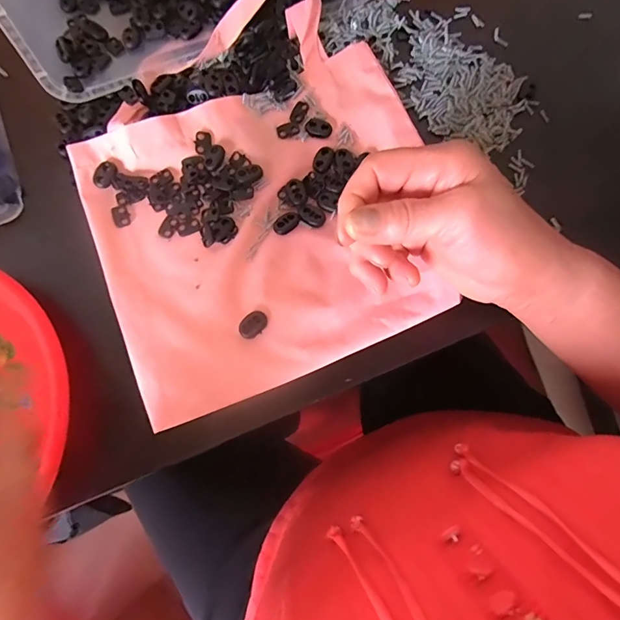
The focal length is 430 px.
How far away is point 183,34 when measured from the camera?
377 mm

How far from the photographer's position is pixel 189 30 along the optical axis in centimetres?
37.8

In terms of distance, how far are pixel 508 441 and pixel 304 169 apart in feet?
0.84

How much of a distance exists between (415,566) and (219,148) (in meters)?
0.32

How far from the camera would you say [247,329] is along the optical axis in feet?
1.03

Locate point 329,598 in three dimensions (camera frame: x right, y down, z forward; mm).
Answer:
(11, 160, 240)

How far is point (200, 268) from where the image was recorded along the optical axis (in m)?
0.33

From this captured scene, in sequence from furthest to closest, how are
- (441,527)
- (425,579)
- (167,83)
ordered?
(167,83) > (441,527) > (425,579)

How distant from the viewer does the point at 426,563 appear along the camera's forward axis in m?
0.23

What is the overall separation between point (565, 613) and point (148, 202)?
36.3 centimetres

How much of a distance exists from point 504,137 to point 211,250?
0.26 m

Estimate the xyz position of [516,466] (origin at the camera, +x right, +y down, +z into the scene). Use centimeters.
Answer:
(13.0, 9.8, 27.0)

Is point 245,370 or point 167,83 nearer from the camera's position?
point 245,370

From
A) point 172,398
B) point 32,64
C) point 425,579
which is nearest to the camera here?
point 425,579

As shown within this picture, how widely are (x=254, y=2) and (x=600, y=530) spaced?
0.43 m

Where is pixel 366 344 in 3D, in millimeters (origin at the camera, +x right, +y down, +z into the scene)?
(40, 24, 306)

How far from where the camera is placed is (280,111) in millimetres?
360

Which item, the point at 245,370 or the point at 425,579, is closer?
the point at 425,579

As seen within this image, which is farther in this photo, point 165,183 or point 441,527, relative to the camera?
point 165,183

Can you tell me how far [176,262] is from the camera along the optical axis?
334 mm

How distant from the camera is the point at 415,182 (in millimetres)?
241

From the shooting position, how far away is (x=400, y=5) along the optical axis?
1.319ft

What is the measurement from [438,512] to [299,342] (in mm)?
140
